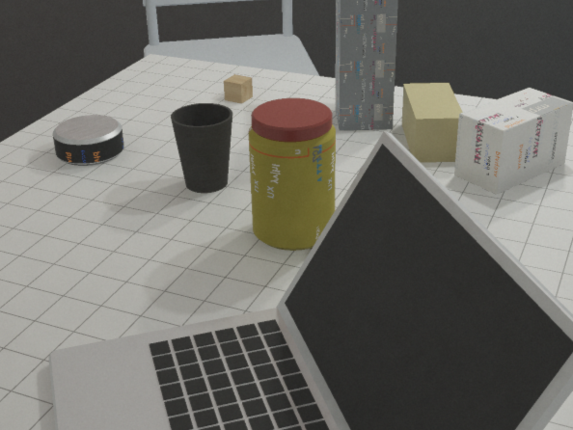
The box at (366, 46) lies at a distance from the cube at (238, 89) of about 0.218 m.
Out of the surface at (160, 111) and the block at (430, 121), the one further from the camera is the surface at (160, 111).
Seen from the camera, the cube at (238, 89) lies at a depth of 1.226 m.
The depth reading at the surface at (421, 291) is 0.618 m.
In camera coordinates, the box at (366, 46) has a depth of 1.090 m.
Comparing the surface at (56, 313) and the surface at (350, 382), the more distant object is the surface at (56, 313).
